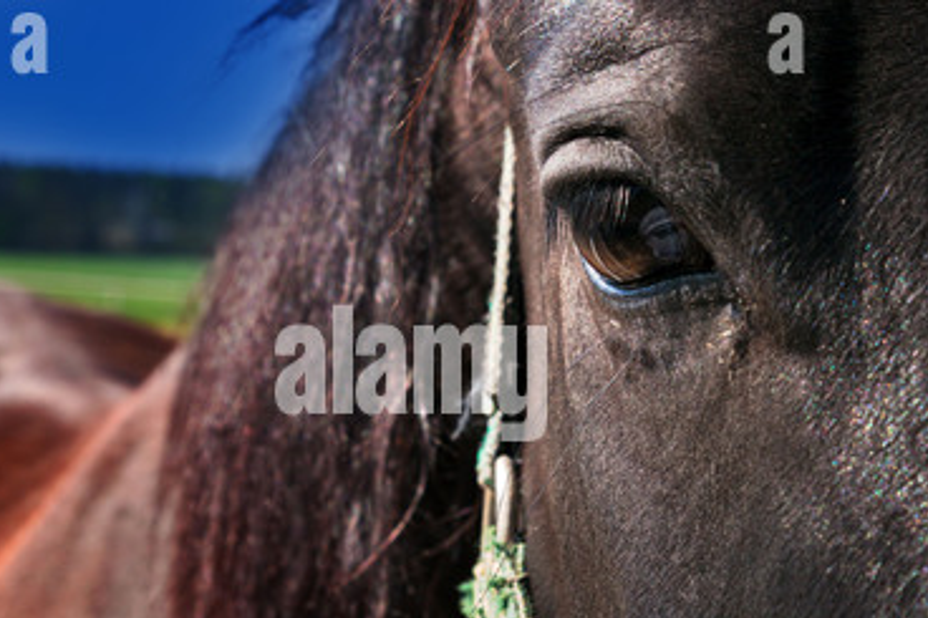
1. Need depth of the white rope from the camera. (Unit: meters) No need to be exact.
0.54 meters
